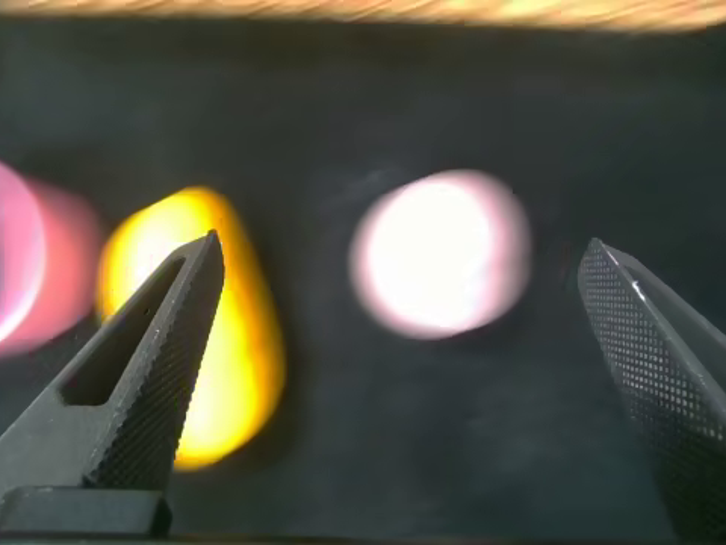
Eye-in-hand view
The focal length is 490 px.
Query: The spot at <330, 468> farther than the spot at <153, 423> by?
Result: about 154 millimetres
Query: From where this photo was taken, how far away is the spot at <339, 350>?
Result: about 244 millimetres
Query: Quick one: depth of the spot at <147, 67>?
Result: about 254 millimetres
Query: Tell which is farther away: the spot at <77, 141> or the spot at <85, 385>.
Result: the spot at <77, 141>
